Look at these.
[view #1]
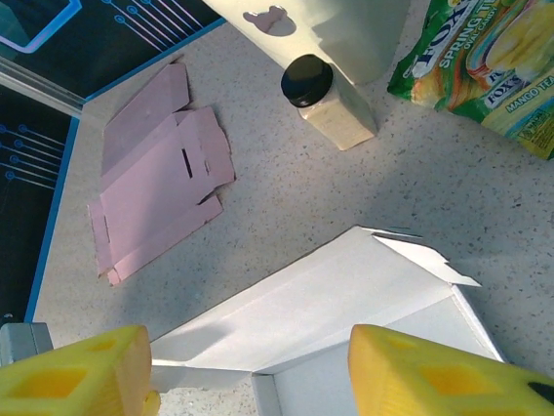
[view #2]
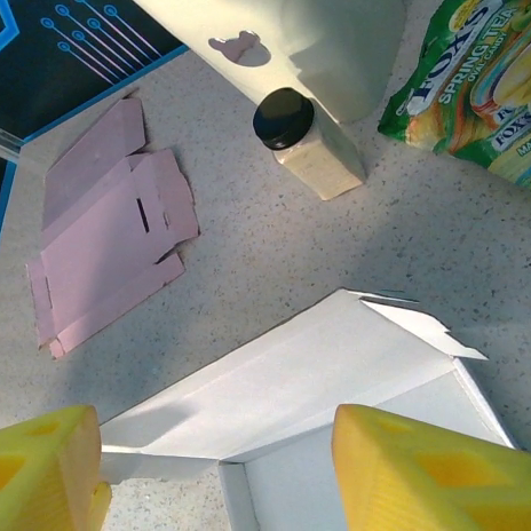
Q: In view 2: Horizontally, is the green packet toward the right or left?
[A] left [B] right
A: B
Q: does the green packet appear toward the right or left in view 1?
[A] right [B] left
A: A
